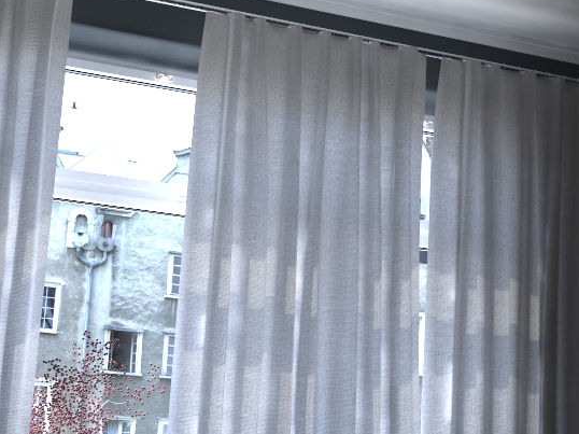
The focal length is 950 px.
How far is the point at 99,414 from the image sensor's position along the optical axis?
128 inches

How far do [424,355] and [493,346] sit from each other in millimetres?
250

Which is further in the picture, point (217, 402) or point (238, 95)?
point (238, 95)

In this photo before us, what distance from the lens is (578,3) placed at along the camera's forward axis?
143 inches

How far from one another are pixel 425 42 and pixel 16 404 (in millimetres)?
2075

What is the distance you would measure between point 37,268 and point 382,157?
4.21ft

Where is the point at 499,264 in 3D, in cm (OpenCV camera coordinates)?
(74, 17, 344)

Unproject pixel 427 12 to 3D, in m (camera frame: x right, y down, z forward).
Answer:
(0.52, -0.77, 3.74)

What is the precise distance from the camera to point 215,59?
3.26 metres

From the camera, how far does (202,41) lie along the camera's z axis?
10.7ft

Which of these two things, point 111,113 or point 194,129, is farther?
point 111,113

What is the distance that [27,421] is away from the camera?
2806 millimetres

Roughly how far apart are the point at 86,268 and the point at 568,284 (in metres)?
1.76

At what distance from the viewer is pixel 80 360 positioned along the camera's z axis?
3.27 m

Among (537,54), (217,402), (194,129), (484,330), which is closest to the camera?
(217,402)

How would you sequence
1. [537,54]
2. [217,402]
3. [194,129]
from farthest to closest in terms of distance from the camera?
1. [537,54]
2. [194,129]
3. [217,402]

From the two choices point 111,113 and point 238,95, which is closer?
point 238,95

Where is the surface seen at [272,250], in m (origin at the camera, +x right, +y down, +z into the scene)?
(-0.06, 0.11, 3.19)

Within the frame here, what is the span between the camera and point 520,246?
354 cm

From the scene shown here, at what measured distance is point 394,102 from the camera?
11.4 ft

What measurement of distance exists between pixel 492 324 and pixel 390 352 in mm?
419

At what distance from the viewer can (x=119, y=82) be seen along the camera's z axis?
11.6 ft

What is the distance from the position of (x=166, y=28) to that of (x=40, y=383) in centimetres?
132
